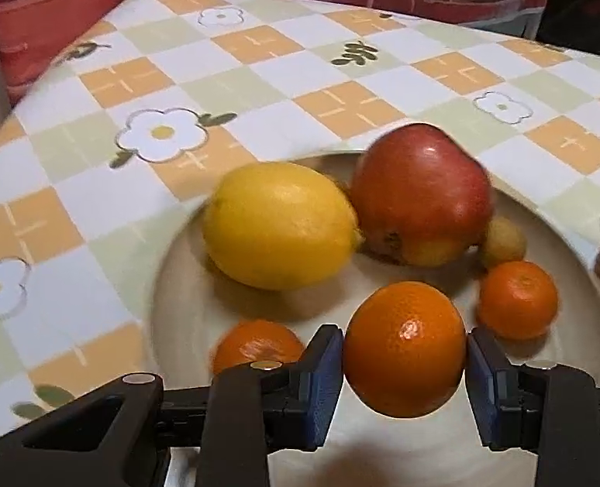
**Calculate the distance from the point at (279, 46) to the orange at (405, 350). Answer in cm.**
Roughly 34.4 cm

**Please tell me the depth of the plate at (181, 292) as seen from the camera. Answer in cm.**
Roughly 23.7 cm

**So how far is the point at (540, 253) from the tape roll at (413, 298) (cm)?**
I don't see a tape roll.

